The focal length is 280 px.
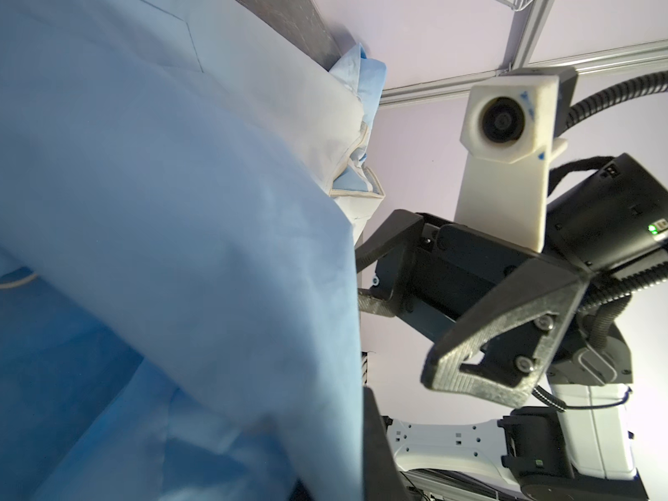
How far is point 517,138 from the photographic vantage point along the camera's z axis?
0.419 ft

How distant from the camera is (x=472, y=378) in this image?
0.113 m

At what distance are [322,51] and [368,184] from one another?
0.277m

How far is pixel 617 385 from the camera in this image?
0.820 ft

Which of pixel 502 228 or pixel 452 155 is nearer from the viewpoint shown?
pixel 502 228

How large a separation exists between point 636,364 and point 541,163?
83.8cm

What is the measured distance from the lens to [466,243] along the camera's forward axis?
15.0cm

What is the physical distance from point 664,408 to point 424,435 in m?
0.626

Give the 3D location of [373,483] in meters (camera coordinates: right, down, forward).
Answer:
(0.009, 0.047, 0.061)

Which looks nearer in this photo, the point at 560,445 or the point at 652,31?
the point at 560,445

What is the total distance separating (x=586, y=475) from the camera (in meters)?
0.314

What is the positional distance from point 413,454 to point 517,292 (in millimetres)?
449

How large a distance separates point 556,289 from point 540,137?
6.3 cm

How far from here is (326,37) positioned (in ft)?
1.792

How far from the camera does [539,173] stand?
13.2 cm

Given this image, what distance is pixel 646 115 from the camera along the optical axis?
61.7cm

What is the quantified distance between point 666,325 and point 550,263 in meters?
0.837

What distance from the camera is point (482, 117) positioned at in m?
0.135

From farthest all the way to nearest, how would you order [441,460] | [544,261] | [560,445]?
[441,460], [560,445], [544,261]

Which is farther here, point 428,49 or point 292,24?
point 428,49

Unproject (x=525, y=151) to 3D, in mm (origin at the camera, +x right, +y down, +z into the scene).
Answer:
(88, -43, 126)

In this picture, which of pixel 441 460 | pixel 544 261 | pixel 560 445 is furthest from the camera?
pixel 441 460

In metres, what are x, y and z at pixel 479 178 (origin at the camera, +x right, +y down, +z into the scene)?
(0.081, -0.038, 0.154)
